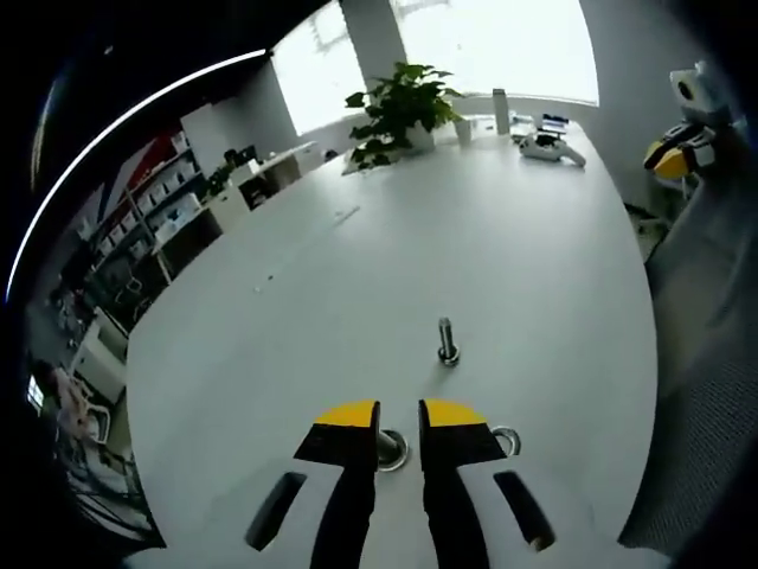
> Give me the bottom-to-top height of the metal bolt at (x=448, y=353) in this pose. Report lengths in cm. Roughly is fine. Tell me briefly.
Its top is 6cm up.
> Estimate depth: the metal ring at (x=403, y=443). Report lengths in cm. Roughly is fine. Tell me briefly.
Its depth is about 18cm.
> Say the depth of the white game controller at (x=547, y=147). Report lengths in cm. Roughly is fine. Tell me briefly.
56cm, roughly.
